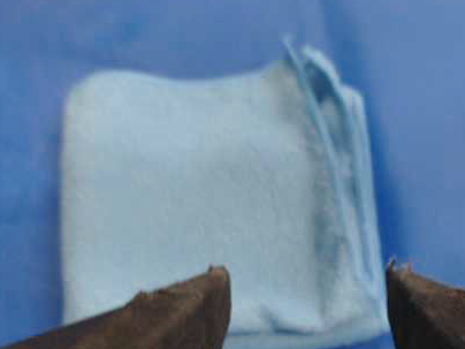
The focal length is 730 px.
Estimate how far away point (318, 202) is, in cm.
35.7
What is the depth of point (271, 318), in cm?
32.8
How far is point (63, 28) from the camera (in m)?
0.422
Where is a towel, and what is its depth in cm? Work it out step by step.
Position in the image: (242, 171)
Edges: (62, 220), (372, 189)
Apparent size = sqrt((372 - 62)^2 + (220 - 189)^2) = 312 px
Real size ≈ 15.2 cm
Distance = focal length * real size / apparent size = 730 * 15.2 / 312 = 35.6 cm
